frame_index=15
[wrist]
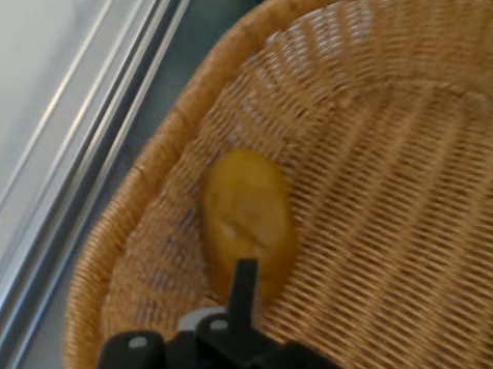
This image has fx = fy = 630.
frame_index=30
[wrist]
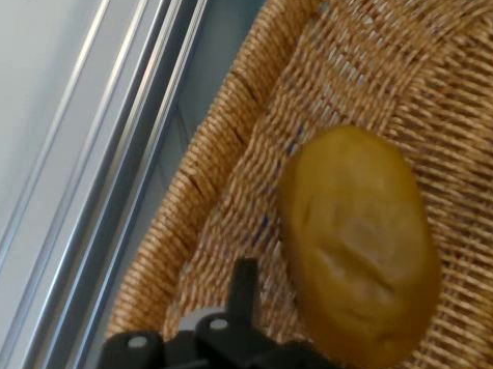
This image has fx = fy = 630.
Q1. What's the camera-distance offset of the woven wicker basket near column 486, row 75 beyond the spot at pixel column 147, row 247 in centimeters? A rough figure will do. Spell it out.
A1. Five centimetres

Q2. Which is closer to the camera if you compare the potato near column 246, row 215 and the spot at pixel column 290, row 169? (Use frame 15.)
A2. The potato near column 246, row 215

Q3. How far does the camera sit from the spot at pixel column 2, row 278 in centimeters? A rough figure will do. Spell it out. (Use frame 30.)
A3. Thirty-eight centimetres

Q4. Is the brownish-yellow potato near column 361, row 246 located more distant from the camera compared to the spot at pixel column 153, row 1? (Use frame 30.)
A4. No

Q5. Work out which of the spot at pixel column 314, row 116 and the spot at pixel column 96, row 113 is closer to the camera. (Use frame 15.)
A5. The spot at pixel column 314, row 116

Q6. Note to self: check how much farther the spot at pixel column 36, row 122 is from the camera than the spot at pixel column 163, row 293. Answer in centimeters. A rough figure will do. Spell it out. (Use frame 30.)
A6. Nineteen centimetres

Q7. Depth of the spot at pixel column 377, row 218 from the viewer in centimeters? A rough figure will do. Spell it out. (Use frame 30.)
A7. Twenty-two centimetres

